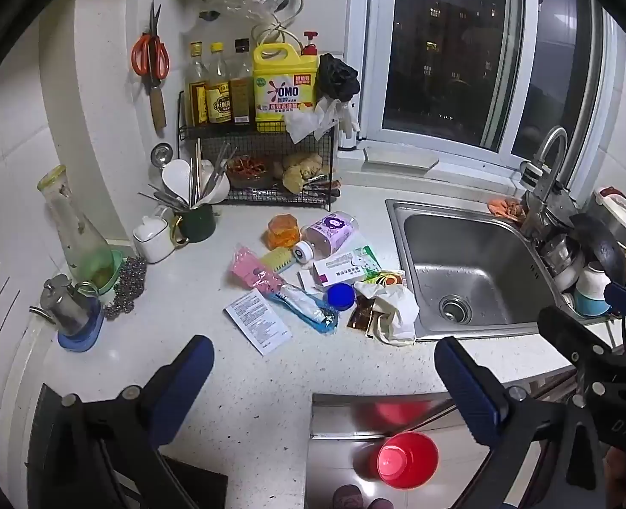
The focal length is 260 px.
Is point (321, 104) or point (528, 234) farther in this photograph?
point (528, 234)

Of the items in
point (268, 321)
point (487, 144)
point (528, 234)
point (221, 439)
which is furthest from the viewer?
point (487, 144)

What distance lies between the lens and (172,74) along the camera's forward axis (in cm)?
44.1

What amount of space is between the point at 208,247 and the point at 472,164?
806 mm

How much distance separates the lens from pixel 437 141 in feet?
2.27

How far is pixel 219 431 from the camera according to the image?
0.882 ft

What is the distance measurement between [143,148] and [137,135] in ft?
0.11

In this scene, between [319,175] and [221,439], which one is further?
[319,175]

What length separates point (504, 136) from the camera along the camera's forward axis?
24.79 inches

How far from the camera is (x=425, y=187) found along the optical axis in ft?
2.28

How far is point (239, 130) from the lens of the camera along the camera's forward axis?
55.3cm

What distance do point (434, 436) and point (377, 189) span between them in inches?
40.60

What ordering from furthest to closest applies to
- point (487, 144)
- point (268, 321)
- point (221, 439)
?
point (487, 144), point (268, 321), point (221, 439)

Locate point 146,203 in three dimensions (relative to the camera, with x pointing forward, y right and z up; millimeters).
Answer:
(500, -380, 117)

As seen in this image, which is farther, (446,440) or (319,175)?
(446,440)

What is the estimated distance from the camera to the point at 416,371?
0.33m

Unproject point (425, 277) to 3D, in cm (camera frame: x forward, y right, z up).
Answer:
(72.1, 33.4, -6.9)

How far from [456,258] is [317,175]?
492mm

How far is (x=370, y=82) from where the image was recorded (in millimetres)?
591

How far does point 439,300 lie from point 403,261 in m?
0.28

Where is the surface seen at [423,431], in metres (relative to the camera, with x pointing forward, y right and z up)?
(0.858, 0.471, -0.763)

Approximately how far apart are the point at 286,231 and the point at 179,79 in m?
0.47

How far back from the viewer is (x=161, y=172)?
0.51 metres
